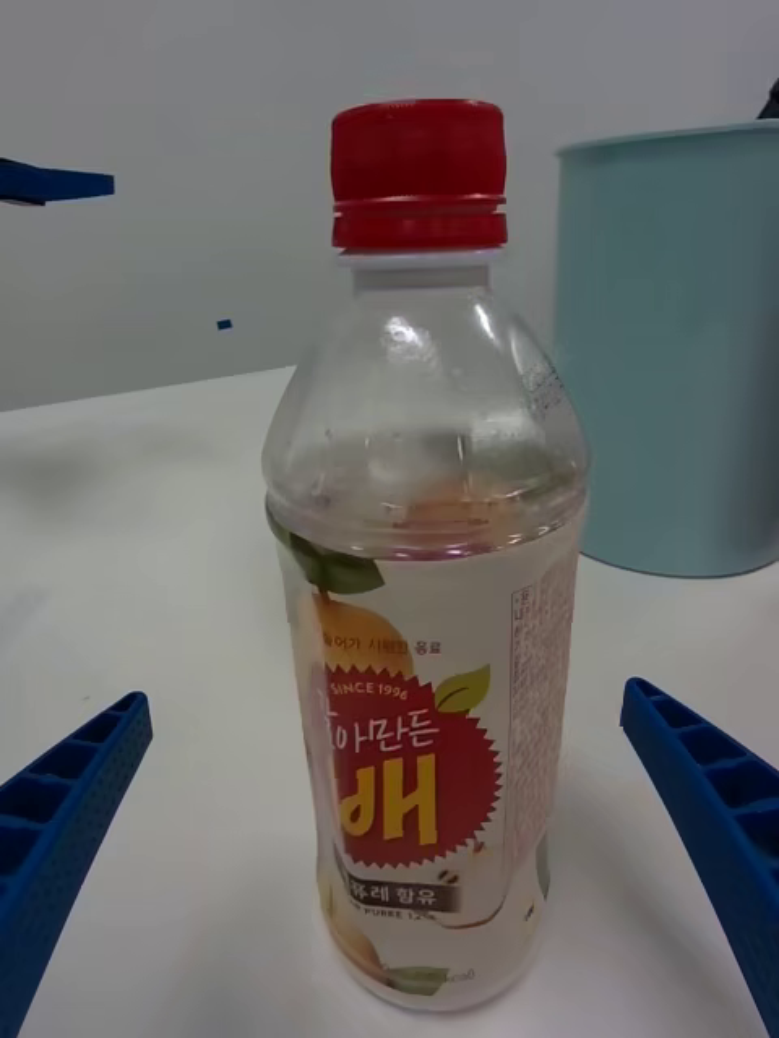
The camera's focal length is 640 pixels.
How wide is the bottle, so I know how far to open the claw? Reply in plain English.
Answer: It measures about 6.0 cm.
In terms of distance to the camera, which is greater: the bottle or the blue bin? Reply in plain English.
Answer: I think the blue bin.
